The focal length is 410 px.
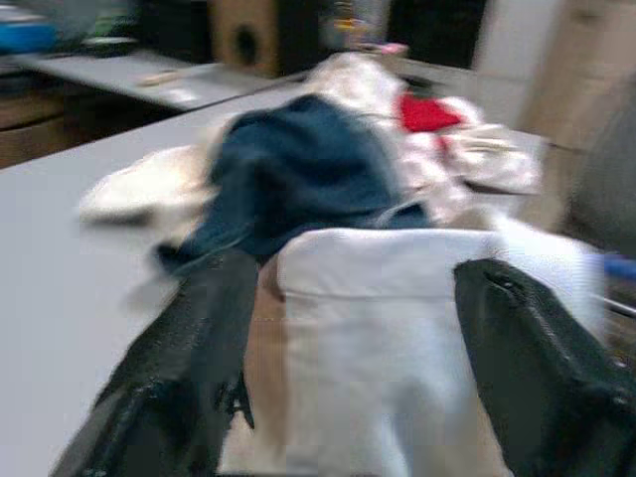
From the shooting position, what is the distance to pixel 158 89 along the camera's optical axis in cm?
99.3

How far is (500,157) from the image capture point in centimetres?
65.6

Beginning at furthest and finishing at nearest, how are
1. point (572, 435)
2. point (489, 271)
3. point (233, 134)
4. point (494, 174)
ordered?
point (494, 174)
point (233, 134)
point (489, 271)
point (572, 435)

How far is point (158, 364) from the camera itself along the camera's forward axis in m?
0.06

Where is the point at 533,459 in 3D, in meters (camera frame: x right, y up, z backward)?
(0.035, -0.036, -0.068)

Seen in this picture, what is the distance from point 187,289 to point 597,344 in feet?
0.24

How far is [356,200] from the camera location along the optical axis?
429mm

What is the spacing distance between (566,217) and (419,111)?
508 millimetres

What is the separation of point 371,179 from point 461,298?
1.257ft

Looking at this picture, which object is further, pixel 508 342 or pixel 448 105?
pixel 448 105

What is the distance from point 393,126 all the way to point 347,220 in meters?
0.19

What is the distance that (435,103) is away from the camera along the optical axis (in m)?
0.74

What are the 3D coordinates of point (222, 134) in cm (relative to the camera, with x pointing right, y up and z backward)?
(-11.8, 12.8, -47.9)

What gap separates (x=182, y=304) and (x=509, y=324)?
0.197 ft

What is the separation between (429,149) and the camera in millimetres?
620

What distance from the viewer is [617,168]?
0.84 m

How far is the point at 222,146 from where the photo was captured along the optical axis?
18.28 inches

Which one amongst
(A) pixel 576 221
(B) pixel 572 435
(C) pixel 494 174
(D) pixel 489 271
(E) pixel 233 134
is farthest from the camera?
(A) pixel 576 221

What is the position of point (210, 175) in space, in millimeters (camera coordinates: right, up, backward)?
(-123, 74, -446)

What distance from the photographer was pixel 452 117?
0.70 meters

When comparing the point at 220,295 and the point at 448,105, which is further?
the point at 448,105

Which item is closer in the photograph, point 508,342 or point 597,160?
point 508,342

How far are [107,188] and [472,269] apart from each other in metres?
0.53
